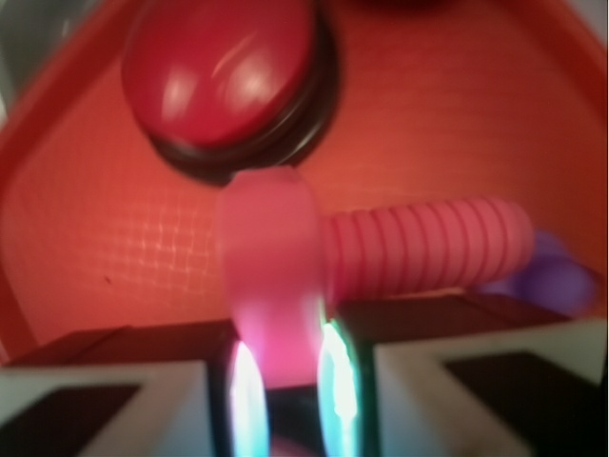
Operator: What is the distance between the camera and pixel column 213, row 265? Answer in inches. Format: JSON
Robot: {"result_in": 5.3}
Operator: Estimate how far pixel column 250, row 30 lies from pixel column 402, row 61 in the physical scene. Answer in inches. Format: JSON
Robot: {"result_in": 2.5}
Operator: Along the viewing direction, how far away is pixel column 490, row 185? Answer in inches. Format: JSON
Robot: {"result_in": 4.5}
